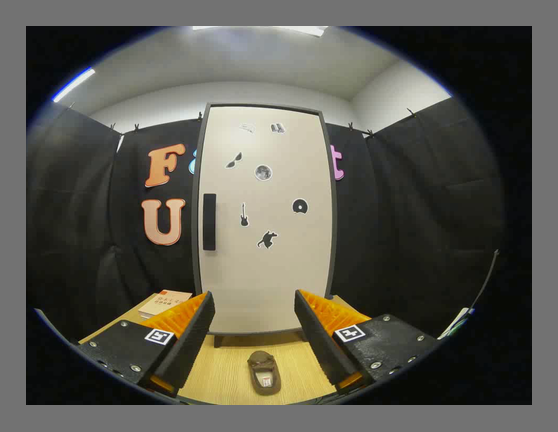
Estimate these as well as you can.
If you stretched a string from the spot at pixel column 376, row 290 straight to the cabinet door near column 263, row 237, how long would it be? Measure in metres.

around 1.064 meters

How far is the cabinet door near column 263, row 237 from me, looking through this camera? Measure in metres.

around 0.405 meters

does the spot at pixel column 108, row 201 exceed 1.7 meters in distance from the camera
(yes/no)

no

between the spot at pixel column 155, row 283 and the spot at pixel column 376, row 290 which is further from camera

the spot at pixel column 376, row 290

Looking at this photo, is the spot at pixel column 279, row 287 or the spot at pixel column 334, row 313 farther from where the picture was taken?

the spot at pixel column 279, row 287

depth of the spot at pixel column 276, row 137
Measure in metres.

around 0.427 meters

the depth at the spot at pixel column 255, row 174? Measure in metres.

around 0.407 meters

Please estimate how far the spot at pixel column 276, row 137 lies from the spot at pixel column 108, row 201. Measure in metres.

around 1.184 meters

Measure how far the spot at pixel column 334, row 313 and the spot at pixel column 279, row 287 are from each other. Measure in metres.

around 0.344 meters

